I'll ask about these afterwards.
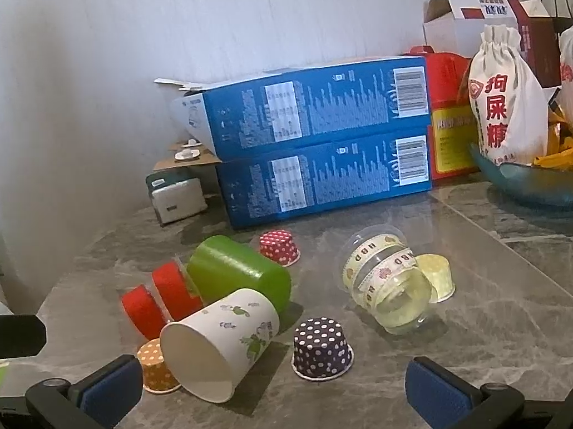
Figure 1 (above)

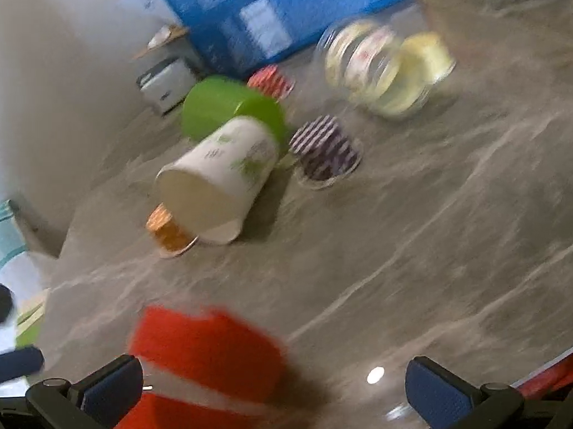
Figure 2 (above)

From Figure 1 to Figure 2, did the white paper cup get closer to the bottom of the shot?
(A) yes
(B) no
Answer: B
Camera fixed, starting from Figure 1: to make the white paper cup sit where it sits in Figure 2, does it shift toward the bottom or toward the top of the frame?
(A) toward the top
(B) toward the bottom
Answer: A
